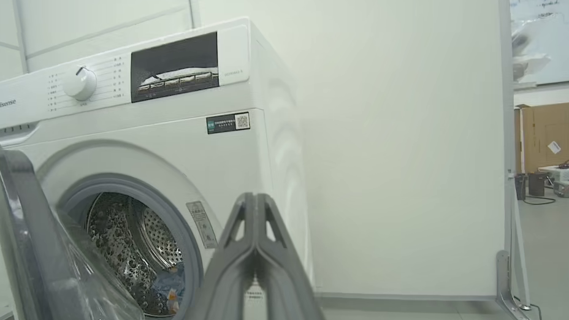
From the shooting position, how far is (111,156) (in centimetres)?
46.6

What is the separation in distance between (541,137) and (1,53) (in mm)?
3656

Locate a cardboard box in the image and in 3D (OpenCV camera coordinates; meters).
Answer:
[550, 132], at (2.153, -0.216, 2.753)

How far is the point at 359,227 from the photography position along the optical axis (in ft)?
3.35

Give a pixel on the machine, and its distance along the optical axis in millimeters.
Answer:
(232, 157), 422 millimeters

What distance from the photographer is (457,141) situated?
38.19 inches

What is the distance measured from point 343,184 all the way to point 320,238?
0.20 metres

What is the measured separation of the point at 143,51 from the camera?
0.46 meters

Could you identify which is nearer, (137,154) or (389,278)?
(137,154)

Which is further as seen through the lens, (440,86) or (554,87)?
(554,87)

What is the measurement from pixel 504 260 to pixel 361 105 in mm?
652

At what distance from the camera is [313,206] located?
1030 millimetres

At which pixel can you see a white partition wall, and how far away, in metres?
(403, 138), 0.987 metres

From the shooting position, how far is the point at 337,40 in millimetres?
991

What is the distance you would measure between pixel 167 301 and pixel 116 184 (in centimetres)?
29.4

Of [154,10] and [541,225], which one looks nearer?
[154,10]

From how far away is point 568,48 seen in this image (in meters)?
2.87

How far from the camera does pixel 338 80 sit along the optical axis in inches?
39.31

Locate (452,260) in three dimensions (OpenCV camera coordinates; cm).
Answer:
(52.7, 32.1, 100.1)

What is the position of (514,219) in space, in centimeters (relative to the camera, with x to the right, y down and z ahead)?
(68.8, 18.1, 98.0)
